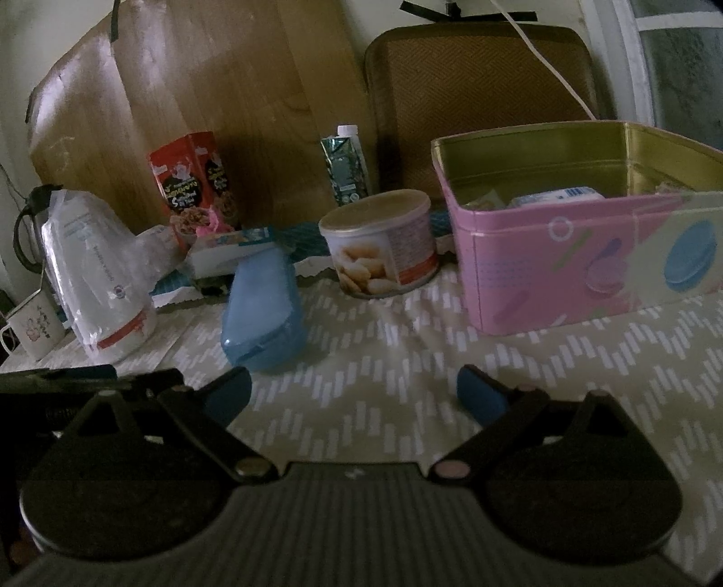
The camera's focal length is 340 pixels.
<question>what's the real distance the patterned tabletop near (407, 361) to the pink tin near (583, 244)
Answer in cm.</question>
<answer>approx. 10.8cm</answer>
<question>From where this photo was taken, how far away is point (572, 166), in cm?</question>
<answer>approx. 32.6cm</answer>
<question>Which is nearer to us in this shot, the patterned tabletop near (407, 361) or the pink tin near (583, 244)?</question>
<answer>the pink tin</answer>
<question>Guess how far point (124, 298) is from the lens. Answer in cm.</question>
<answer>approx. 23.3cm</answer>
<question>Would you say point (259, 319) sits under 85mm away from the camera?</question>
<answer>no</answer>
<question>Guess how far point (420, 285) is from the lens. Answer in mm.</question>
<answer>approx. 227mm</answer>
